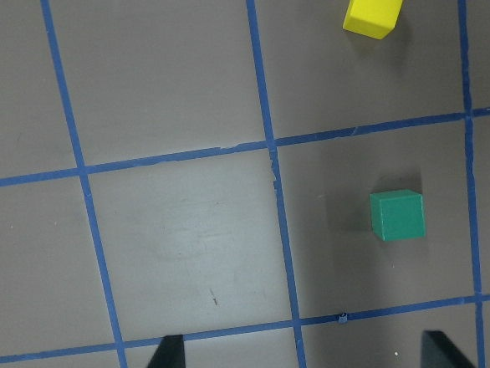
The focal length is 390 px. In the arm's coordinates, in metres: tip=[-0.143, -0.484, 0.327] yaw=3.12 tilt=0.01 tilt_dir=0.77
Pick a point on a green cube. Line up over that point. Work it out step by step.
Green cube: at (398, 219)
Spot straight below the gripper: (282, 216)
Error right in the image: about 0.130 m
Error up in the image: about 0.002 m
Image right, in the arm's axes = (cos(yaw), sin(yaw)) = (cos(3.12), sin(3.12)) = (-1.000, 0.022)
Image up, in the arm's axes = (-sin(yaw), cos(yaw)) = (-0.022, -1.000)
Move = error right * image right + error up * image up = 0.130 * (-1.000, 0.022) + 0.002 * (-0.022, -1.000) = (-0.130, 0.001) m
New position = tip + move = (-0.143, -0.484) + (-0.130, 0.001) = (-0.273, -0.483) m
Distance to move = sqrt((-0.130)^2 + 0.001^2) = 0.130 m
Lined up already (within 0.02 m)? 0.130 >= 0.02, so no
